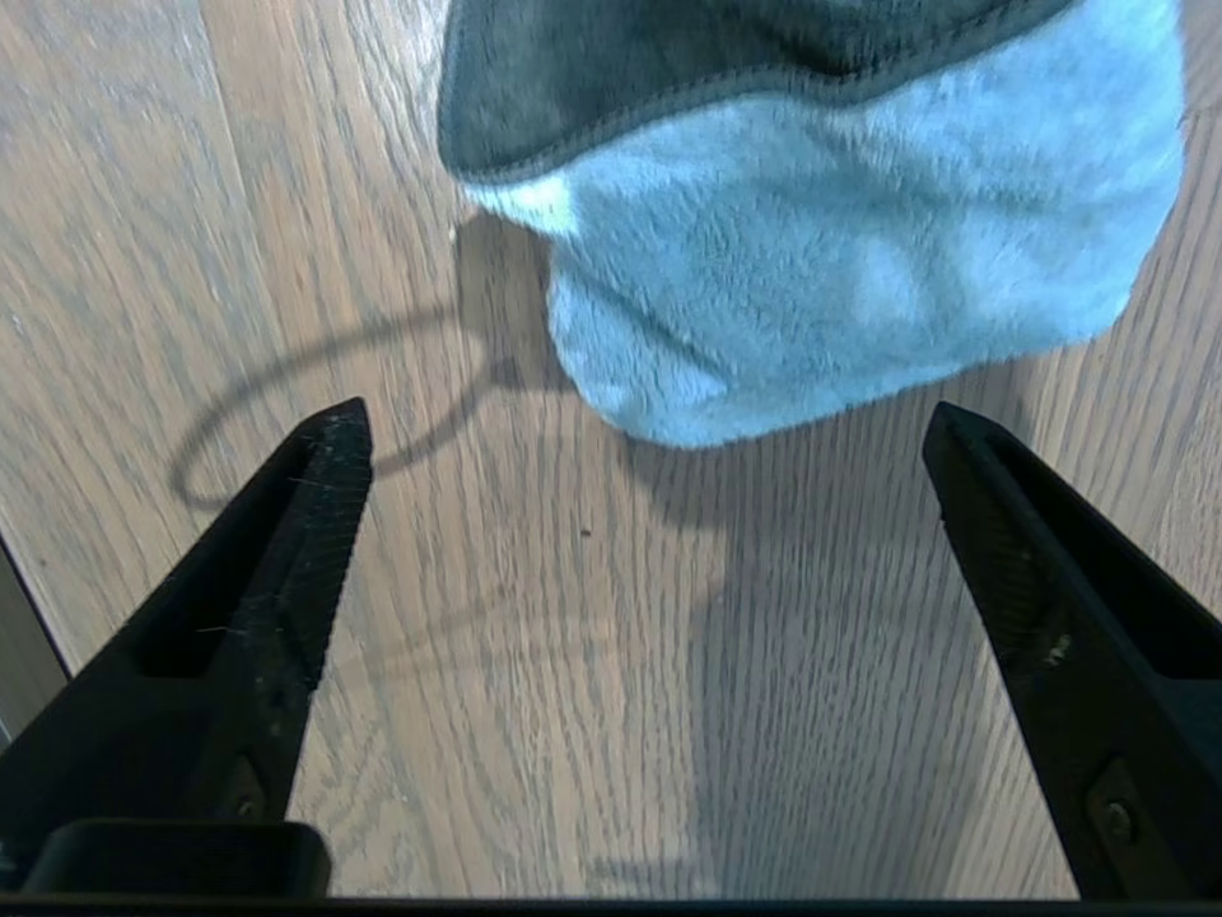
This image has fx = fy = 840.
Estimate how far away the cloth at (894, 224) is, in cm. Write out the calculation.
Real size ≈ 12.2 cm
Endpoints: (518, 224), (1162, 224)
Size in the image = 1162 − 518 = 644 px
Depth = focal length × real size / size in the image = 840 × 12.2 / 644 = 15.9 cm
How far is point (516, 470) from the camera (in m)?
0.250
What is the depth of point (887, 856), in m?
0.332
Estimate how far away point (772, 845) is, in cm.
33.4
